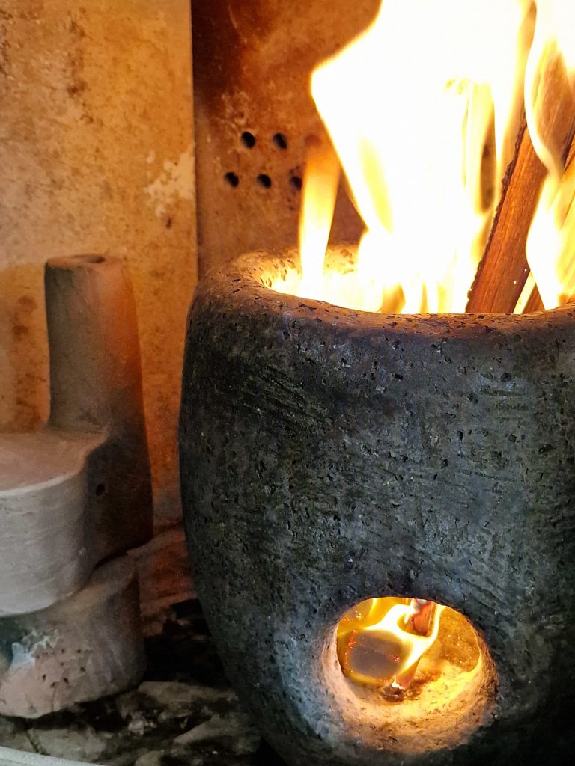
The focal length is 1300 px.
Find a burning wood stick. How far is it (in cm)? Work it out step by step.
Pixel: (510, 233)
Opposite edges: (491, 310), (525, 125)
Span in pixels = √((525 - 491)² + (310 - 125)²) = 188 px
Actual span ≈ 11.6 cm
Depth = focal length × actual span / span in pixels = 1300 × 11.6 / 188 = 80.2 cm
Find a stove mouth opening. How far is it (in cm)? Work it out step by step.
Pixel: (410, 673)
Opposite edges: (332, 638), (491, 711)
Span in pixels = √((491 - 332)² + (711 - 638)²) = 175 px
Actual span ≈ 10.9 cm
Depth = focal length × actual span / span in pixels = 1300 × 10.9 / 175 = 81.0 cm
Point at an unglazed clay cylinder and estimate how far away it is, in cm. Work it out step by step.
Pixel: (100, 390)
Opposite edges: (80, 255), (126, 549)
Span in pixels = √((126 - 80)² + (549 - 255)²) = 298 px
Actual span ≈ 20.5 cm
Depth = focal length × actual span / span in pixels = 1300 × 20.5 / 298 = 89.4 cm
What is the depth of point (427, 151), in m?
0.831
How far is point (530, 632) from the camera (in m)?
0.699
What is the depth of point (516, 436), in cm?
67.5
